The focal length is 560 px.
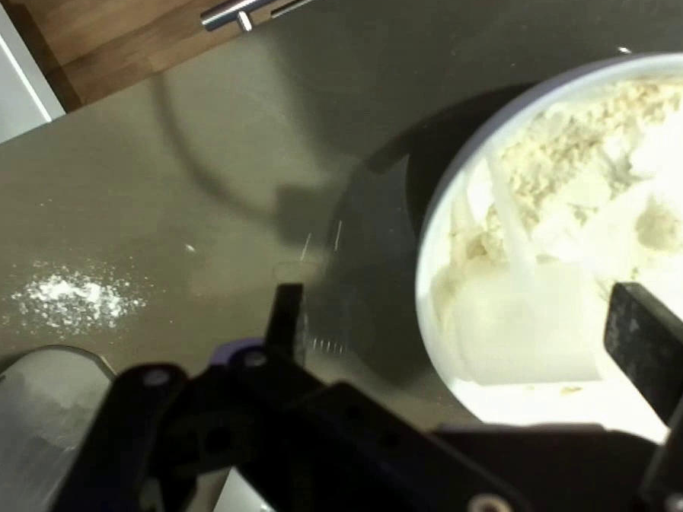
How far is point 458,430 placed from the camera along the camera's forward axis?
0.100 meters

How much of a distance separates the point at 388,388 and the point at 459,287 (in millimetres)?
107

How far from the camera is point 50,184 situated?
279 millimetres

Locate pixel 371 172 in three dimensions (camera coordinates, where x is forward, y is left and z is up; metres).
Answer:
(0.264, -0.015, 0.040)

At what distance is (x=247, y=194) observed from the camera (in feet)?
0.896

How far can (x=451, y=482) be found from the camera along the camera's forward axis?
0.073m

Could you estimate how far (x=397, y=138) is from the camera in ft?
0.843

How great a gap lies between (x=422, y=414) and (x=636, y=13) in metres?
0.224

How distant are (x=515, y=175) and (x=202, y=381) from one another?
0.145 meters

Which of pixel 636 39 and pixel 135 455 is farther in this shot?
pixel 636 39

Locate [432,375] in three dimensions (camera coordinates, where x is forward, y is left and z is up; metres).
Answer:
(0.306, -0.050, -0.066)

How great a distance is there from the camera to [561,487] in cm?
8.3

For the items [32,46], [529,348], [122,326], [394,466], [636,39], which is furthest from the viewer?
[32,46]

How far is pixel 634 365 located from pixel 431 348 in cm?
8.5

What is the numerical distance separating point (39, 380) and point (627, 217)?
0.934 ft

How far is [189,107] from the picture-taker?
259 millimetres

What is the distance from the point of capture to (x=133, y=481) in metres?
0.083

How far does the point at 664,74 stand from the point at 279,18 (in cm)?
15.2

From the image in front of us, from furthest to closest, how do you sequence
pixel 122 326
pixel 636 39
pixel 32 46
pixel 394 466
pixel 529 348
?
pixel 32 46 > pixel 122 326 > pixel 636 39 > pixel 529 348 > pixel 394 466

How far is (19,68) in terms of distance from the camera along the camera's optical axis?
1.077 meters

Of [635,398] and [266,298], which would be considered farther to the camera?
[266,298]

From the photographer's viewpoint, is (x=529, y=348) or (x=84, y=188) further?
(x=84, y=188)

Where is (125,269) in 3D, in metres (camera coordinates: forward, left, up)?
(0.294, 0.113, -0.007)
